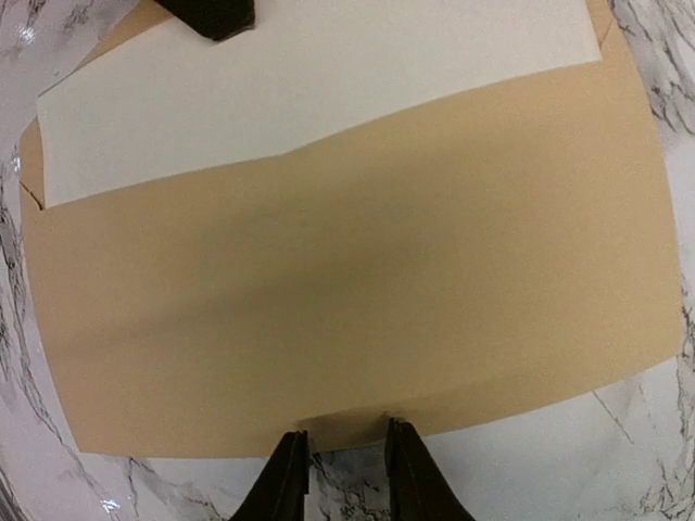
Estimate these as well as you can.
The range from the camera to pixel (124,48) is 4in.
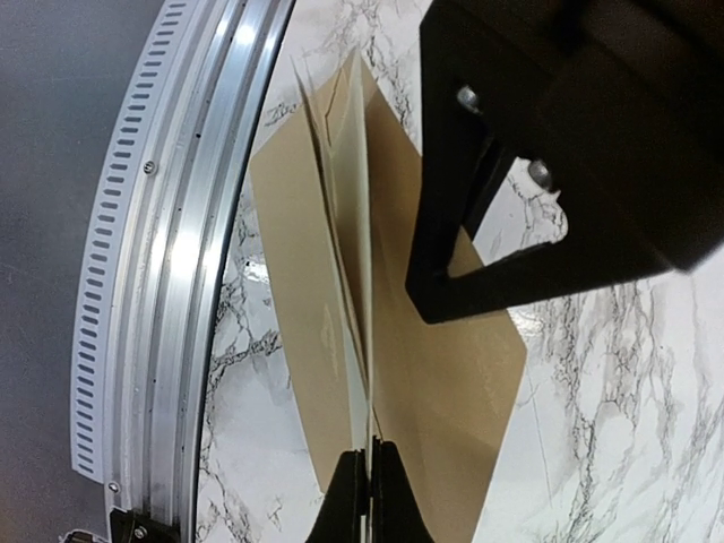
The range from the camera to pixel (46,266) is 11in.
